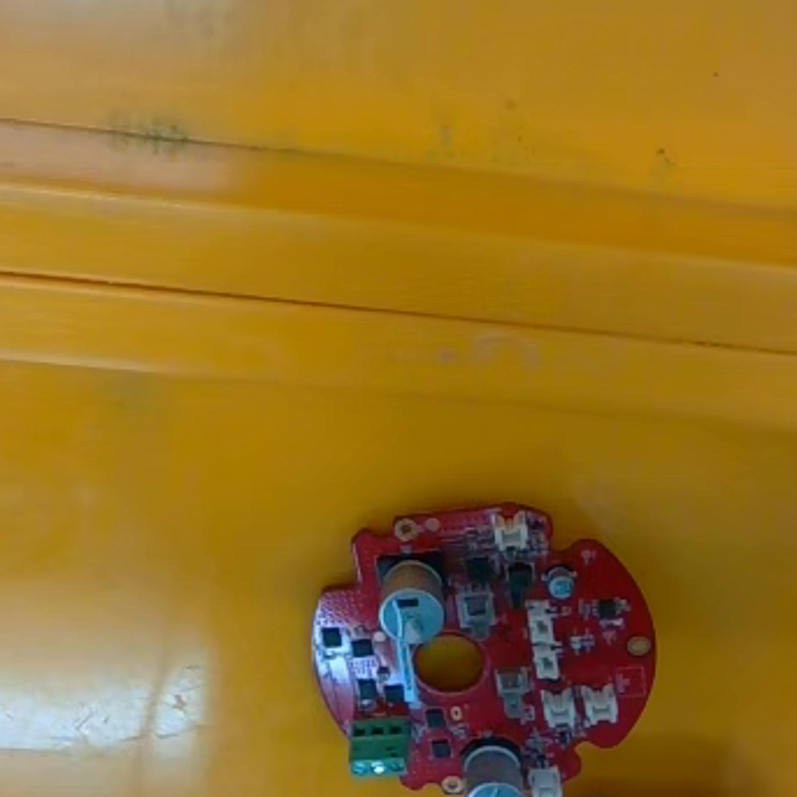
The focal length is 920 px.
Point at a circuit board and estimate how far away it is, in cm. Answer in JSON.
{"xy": [556, 651], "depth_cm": 24.1}
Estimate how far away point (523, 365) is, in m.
0.160
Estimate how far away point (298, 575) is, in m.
0.247
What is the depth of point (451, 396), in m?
0.162
